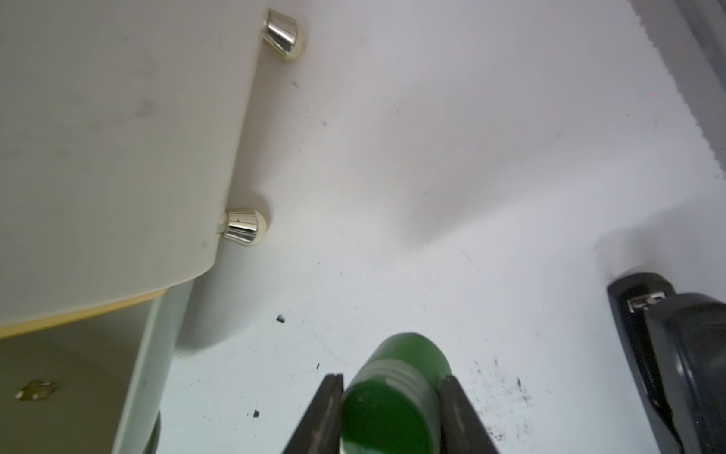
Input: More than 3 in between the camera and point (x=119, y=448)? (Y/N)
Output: Y
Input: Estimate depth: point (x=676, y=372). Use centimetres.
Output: ~11.8 cm
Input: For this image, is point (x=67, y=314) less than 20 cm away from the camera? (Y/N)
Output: Y
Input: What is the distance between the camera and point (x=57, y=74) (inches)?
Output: ~2.9 in
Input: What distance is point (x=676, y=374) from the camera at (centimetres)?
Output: ~11.8 cm
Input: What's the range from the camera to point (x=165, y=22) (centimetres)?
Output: ~9.3 cm
